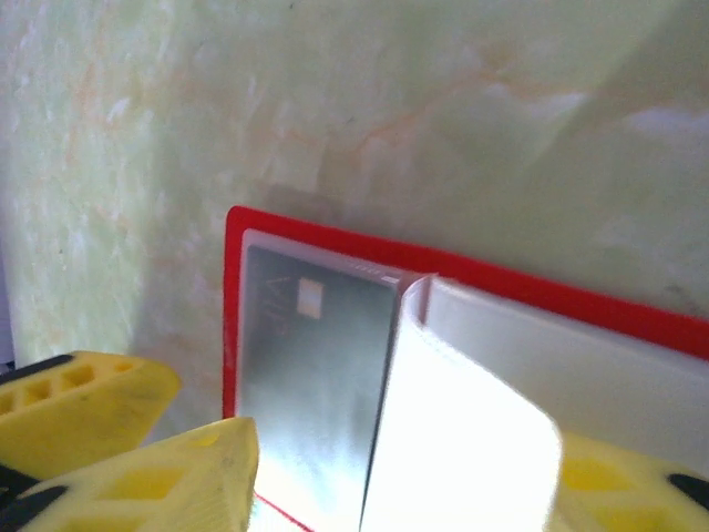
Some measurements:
What is the depth value of point (259, 75) (centimeters)? Format: JSON -> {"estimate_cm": 14.6}
How far apart are point (201, 150) and point (32, 94) in real space, point to point (centimeters)? Format: JSON -> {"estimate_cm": 22.5}
How far does the camera sit from point (68, 304) (centimeters)? Format: JSON -> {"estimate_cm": 31.3}
What is the distance between the camera and point (440, 119) (centimeters)? Format: JSON -> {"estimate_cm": 10.6}
Check: point (76, 177) nearer than 10 centimetres to camera? Format: JSON -> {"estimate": false}
Checking: how far is point (196, 101) from my camera right now (centimeters)? Format: JSON -> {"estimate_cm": 17.2}
